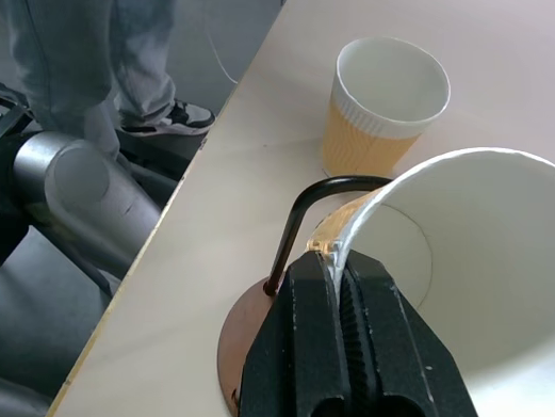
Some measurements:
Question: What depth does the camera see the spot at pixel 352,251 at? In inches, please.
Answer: Maybe 3.3 inches.

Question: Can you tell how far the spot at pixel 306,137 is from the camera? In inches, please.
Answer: Estimated at 12.9 inches.

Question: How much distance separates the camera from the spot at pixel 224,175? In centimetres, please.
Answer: The depth is 30.0 centimetres.

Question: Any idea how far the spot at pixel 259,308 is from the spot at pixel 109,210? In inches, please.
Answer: Straight line: 9.3 inches.

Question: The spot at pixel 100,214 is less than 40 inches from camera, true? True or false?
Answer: true

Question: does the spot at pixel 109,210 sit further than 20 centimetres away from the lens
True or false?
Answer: true

